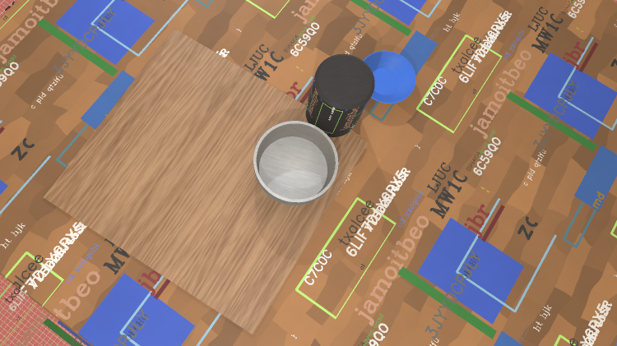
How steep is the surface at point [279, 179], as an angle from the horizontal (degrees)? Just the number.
0

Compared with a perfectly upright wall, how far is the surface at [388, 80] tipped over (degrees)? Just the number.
90

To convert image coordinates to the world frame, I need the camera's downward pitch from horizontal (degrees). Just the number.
73

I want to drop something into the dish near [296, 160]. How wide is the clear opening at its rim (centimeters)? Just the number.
10.1

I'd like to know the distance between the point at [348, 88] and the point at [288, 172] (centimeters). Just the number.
14.6

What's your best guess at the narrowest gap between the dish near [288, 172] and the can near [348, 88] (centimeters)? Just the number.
0.8

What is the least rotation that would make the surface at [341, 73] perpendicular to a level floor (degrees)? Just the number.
90

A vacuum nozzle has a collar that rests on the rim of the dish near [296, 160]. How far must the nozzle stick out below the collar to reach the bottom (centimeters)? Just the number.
3.8

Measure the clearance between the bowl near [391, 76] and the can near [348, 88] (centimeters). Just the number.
1.4

